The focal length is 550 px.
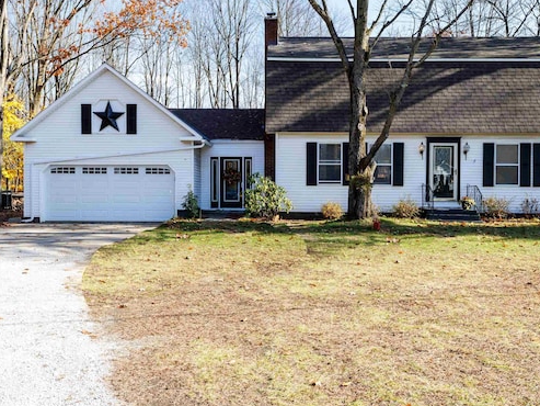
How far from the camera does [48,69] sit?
3276cm

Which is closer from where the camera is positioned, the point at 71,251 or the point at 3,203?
the point at 71,251

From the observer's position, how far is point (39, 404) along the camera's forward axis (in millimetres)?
4097

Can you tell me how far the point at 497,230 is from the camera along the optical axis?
14844mm

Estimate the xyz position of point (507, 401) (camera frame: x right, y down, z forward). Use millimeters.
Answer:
(1729, 1438, 4023)

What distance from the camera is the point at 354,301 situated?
288 inches

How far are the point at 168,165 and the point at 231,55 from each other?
20.7 meters

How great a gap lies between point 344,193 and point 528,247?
25.7ft

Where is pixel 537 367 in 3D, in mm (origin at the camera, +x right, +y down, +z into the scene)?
(2285, 1400, 4724)

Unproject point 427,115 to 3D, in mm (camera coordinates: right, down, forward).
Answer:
(5466, -3018, 19095)

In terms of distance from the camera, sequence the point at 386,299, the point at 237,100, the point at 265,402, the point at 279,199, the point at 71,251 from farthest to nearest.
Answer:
the point at 237,100 > the point at 279,199 > the point at 71,251 > the point at 386,299 > the point at 265,402

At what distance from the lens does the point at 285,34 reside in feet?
124

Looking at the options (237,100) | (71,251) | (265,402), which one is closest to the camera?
(265,402)

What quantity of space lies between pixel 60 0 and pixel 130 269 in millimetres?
24204

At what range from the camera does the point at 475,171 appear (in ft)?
62.4

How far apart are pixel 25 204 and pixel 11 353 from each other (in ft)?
50.9

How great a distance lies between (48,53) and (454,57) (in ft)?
62.4

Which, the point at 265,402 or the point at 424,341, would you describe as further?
the point at 424,341

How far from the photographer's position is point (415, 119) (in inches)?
749

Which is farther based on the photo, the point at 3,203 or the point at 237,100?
the point at 237,100

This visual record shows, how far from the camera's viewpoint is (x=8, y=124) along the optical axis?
92.9 feet

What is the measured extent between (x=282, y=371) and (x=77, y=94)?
1683 centimetres

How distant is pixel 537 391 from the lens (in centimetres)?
421
